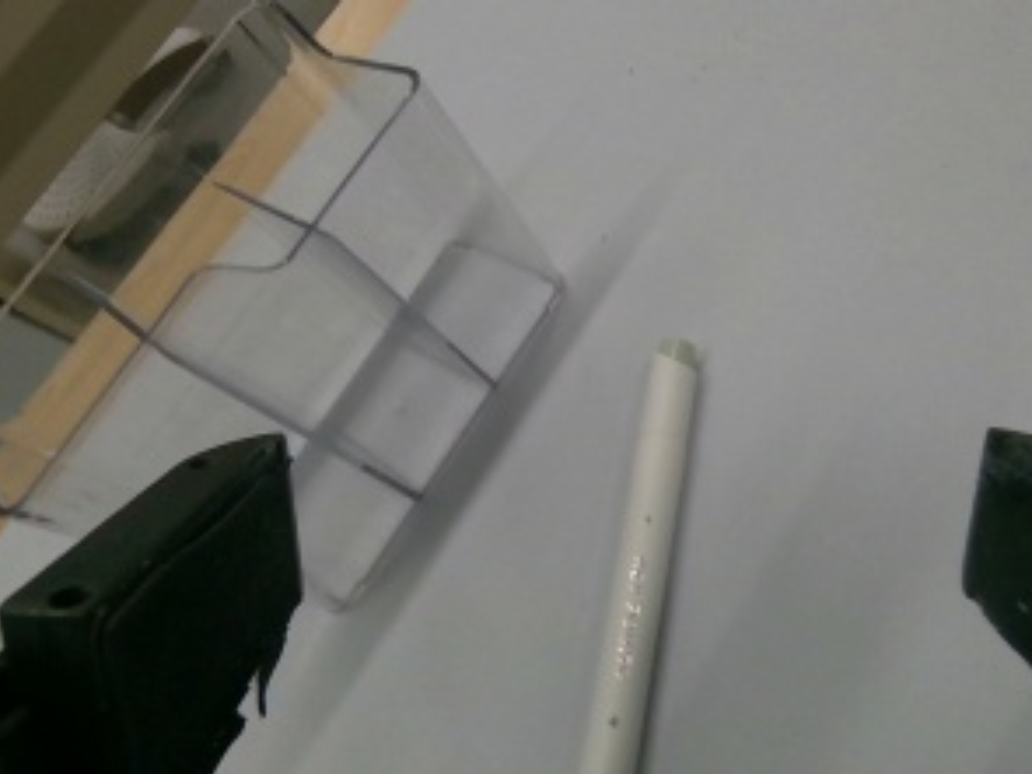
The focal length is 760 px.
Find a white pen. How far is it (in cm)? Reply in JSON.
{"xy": [638, 579], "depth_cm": 18.7}
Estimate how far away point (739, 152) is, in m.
0.236
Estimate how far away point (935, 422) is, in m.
0.178
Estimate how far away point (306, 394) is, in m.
0.193
